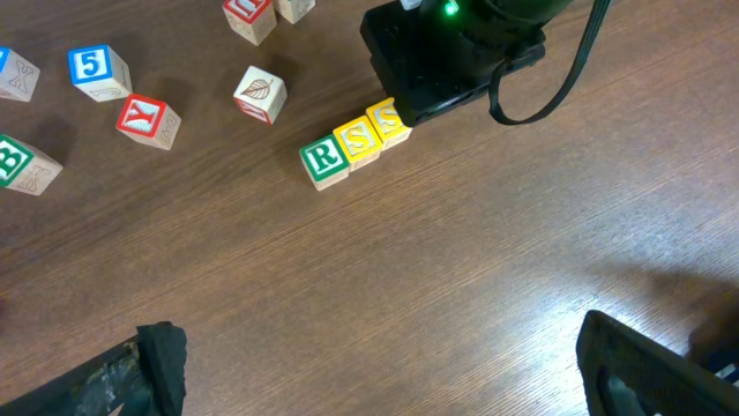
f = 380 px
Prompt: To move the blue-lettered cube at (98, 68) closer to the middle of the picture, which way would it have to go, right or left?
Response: right

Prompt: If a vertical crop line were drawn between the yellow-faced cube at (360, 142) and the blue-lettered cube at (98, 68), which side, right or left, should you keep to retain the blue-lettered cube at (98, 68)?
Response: left

